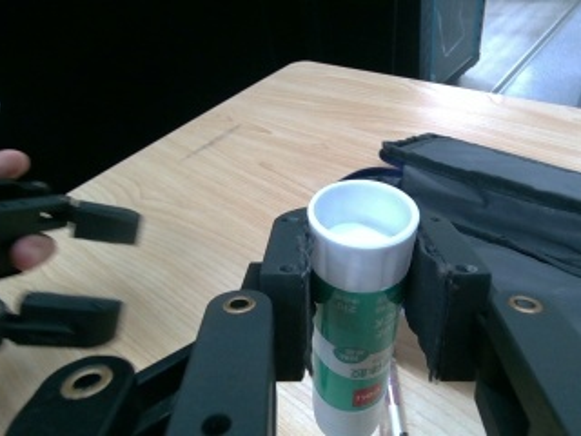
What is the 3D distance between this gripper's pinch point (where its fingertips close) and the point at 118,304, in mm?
128

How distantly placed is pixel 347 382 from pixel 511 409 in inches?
2.11

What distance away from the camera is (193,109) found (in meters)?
1.211

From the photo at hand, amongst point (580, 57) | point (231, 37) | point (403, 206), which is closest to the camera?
point (403, 206)

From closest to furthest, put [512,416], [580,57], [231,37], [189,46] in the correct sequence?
[512,416] → [189,46] → [231,37] → [580,57]

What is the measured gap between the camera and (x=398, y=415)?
0.209 metres

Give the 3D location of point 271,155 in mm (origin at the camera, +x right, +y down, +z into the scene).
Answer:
(-20, -70, 444)

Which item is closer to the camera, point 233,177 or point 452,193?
point 452,193

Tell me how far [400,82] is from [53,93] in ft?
2.554

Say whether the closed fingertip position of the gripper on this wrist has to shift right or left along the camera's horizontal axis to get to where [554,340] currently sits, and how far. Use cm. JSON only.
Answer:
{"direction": "right", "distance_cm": 2.1}

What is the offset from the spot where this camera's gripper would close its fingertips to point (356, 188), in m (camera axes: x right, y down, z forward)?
(-0.002, -0.014, -0.014)

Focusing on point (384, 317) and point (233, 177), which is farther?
point (233, 177)

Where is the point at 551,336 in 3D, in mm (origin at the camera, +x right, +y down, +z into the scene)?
(40, 18, 57)

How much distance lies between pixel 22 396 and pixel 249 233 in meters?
0.192

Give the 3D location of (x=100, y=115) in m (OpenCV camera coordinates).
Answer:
(-0.459, -0.250, 1.001)

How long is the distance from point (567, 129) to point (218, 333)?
440mm

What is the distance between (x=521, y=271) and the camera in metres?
0.256

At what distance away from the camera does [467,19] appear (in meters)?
1.586

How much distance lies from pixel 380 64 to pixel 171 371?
1415 mm

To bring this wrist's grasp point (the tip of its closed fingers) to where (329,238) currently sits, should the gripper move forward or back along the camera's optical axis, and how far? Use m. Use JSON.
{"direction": "back", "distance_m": 0.029}

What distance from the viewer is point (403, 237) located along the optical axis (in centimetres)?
8.1

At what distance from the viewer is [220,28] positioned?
120.5cm

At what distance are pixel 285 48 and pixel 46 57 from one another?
0.792 m

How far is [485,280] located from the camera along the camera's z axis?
0.227 ft

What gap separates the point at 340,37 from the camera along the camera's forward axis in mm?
1326

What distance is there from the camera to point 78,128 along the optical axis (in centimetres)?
97.1

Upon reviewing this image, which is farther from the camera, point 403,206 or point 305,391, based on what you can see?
point 305,391
